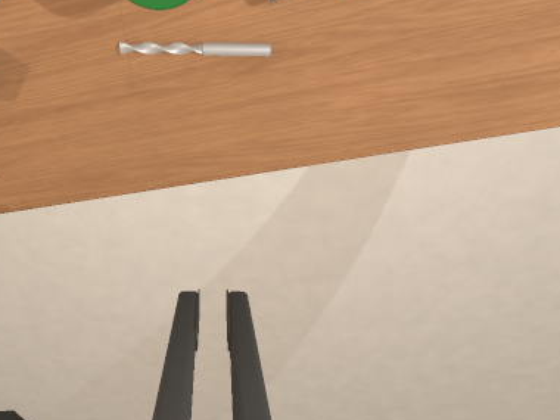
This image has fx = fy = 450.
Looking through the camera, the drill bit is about 0.27m away.
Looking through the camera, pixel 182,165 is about 0.34m away.
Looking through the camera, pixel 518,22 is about 0.26m away.
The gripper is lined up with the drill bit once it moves 0.01m to the left and 0.08m up.
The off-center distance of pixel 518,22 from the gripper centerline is 0.17m to the right.
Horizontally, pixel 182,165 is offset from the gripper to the left.
